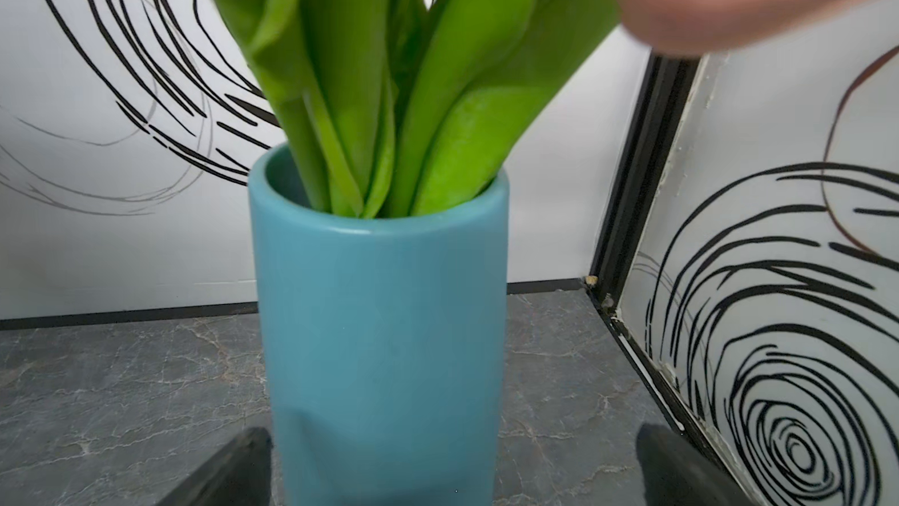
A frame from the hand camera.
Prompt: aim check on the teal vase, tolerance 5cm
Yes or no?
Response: yes

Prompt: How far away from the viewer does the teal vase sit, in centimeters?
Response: 8.8cm

